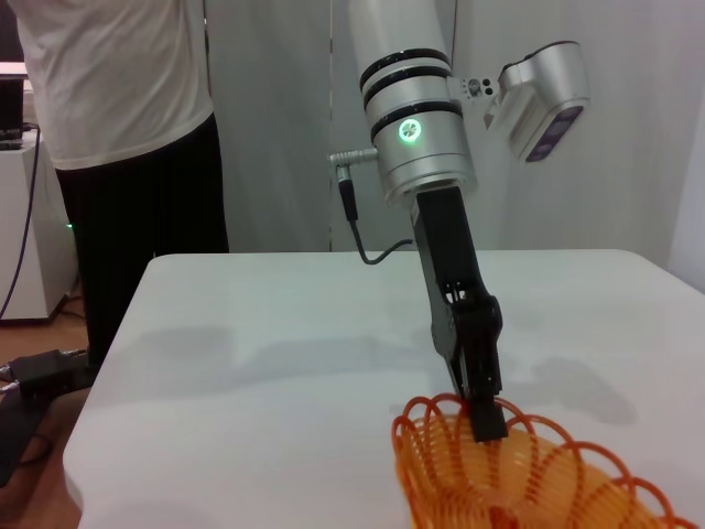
the basket at (530, 473) depth value = 38.4 centimeters
the person at (120, 111)/pixel (403, 298) farther from lens = The person at (120, 111)
distance from camera to pixel (66, 258) = 206.5 centimeters
depth reading for pixel (529, 338) = 60.7 centimeters
